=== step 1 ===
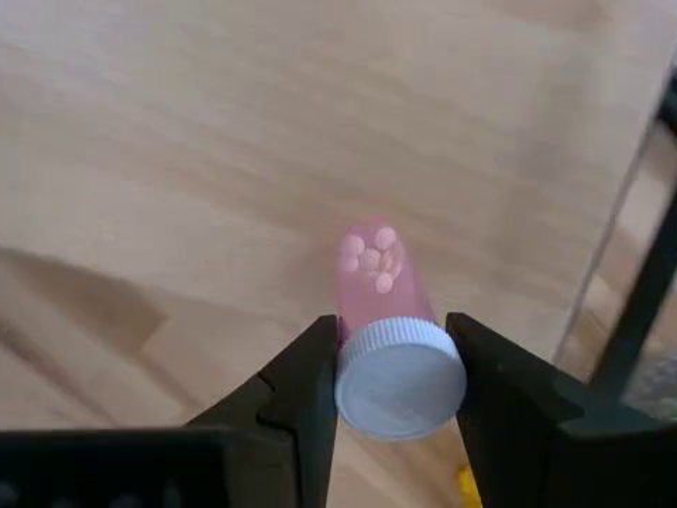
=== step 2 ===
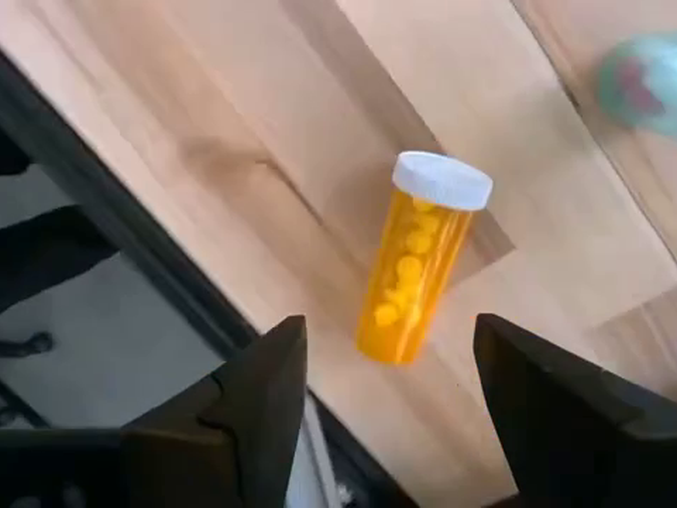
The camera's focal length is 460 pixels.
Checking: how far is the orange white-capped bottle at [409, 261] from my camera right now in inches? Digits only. 5.0
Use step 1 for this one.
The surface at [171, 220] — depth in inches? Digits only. 5.8
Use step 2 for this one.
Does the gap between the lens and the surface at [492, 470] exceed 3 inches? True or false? true
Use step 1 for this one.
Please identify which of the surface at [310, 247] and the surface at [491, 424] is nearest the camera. surface at [491, 424]
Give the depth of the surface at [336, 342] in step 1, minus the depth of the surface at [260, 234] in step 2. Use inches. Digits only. -2.8
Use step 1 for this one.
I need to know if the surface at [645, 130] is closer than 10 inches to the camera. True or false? true
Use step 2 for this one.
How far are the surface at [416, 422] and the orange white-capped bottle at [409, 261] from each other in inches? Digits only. 3.3
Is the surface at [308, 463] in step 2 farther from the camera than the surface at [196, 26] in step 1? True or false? true
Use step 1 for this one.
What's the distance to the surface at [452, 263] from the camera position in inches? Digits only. 6.0
